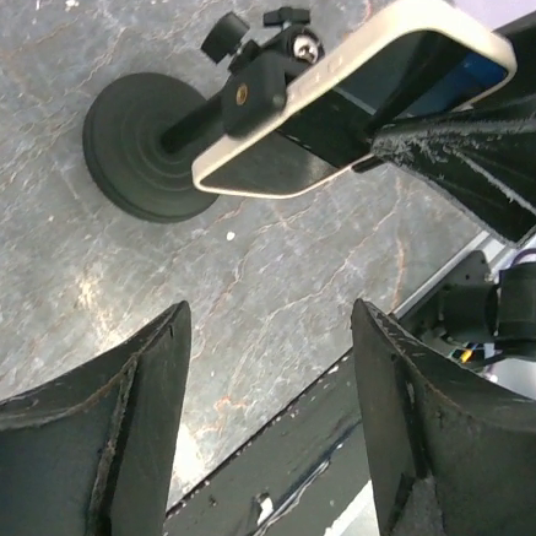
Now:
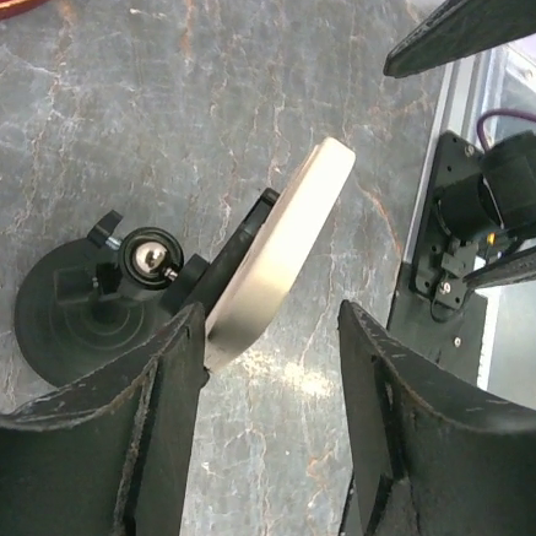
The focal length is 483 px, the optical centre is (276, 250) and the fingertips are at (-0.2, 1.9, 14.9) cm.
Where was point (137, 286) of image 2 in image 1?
[288, 55]
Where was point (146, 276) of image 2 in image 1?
[296, 56]
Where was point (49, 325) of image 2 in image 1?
[123, 118]
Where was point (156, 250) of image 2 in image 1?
[311, 47]
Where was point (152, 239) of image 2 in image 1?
[312, 36]
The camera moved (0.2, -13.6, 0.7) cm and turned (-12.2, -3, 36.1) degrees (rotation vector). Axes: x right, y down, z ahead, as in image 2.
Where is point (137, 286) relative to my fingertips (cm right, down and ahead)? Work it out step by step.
Match in image 1: (288, 55)
Lens distortion: small
With the camera's turn undone = (288, 55) rotated by (12.2, 3, -36.1) degrees = (150, -42)
Shift in y = -42 - 286 = -328 px
Pixels from centre = -42 - 250 = -292 px
Depth = (focal length · move down - pixels from centre · move ahead) / shift = (483 · (-13.6) - (-292) · 0.7) / (-328) = (-6568.8 - (-204.4)) / (-328) = -6364.4 / (-328) = 19.4 cm
Right of the camera = (x - centre x) · depth / focal length = (137 - 276) · 19.4 / 483 = -5.6 cm
Down from the camera = (y - centre y) · depth / focal length = (286 - 250) · 19.4 / 483 = 1.4 cm
From the fingertips = (right, down, depth) - fingertips = (-5.6, 1.4, 19.4) - (-0.2, 1.9, 14.9) = (-5.4, -0.5, 4.5) cm
If I closed now, would that point be between the fingertips? no
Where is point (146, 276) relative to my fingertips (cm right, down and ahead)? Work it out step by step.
Match in image 1: (296, 56)
Lens distortion: small
With the camera's turn undone = (296, 56) rotated by (12.2, 3, -36.1) degrees = (158, -47)
Shift in y = -47 - 276 = -323 px
Pixels from centre = -47 - 250 = -297 px
Depth = (focal length · move down - pixels from centre · move ahead) / shift = (483 · (-13.6) - (-297) · 0.7) / (-323) = (-6568.8 - (-207.9)) / (-323) = -6360.9 / (-323) = 19.7 cm
Right of the camera = (x - centre x) · depth / focal length = (146 - 276) · 19.7 / 483 = -5.3 cm
Down from the camera = (y - centre y) · depth / focal length = (276 - 250) · 19.7 / 483 = 1.1 cm
From the fingertips = (right, down, depth) - fingertips = (-5.3, 1.1, 19.7) - (-0.2, 1.9, 14.9) = (-5.1, -0.8, 4.8) cm
If I closed now, would that point be between the fingertips? no
